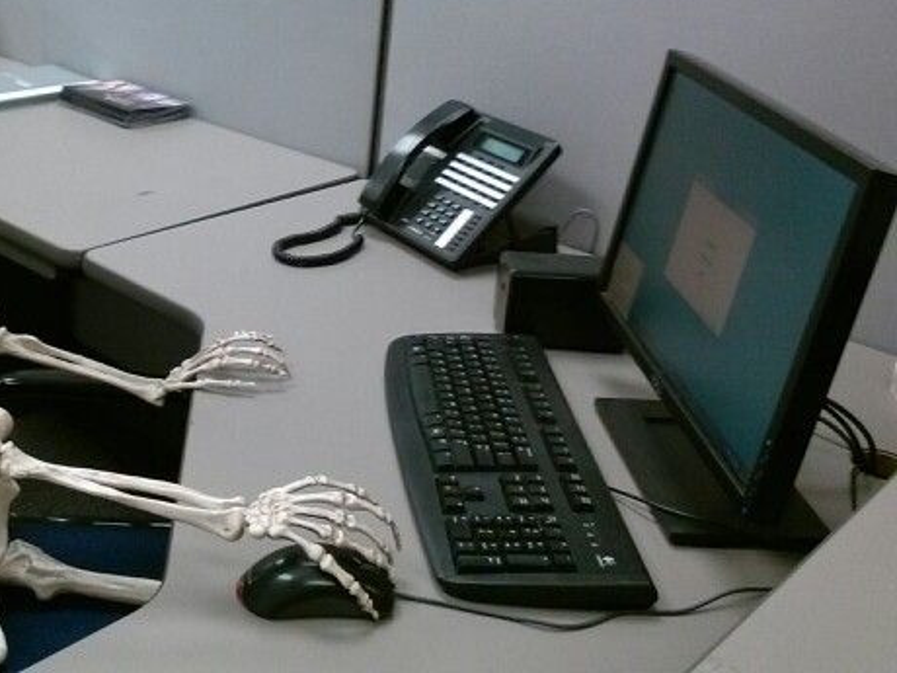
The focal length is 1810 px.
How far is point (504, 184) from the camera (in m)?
1.97
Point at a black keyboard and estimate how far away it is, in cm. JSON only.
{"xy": [506, 476], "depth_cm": 147.3}
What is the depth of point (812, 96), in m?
1.82
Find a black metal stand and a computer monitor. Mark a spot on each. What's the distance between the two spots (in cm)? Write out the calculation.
Black metal stand: at (695, 484), depth ≈ 152.0 cm
Computer monitor: at (734, 303), depth ≈ 143.4 cm
Offset in the image plane ≈ 15.8 cm
Depth offset = 152.0 − 143.4 = 8.6 cm
Total distance = √(offset in the image plane² + depth offset²) = √(15.8² + 8.6²) = 18.0 cm
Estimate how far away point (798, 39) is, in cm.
182.5
